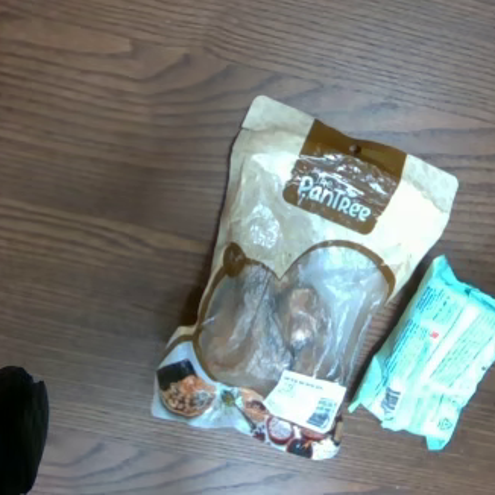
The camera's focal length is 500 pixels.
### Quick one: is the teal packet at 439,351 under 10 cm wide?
yes

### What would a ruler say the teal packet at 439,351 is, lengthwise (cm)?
Looks like 11.8 cm.

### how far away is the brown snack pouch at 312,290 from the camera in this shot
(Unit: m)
About 0.335 m.

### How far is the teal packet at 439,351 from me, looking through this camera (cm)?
Around 34.1 cm.

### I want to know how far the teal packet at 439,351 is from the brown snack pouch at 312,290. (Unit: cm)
The distance is about 9.9 cm.

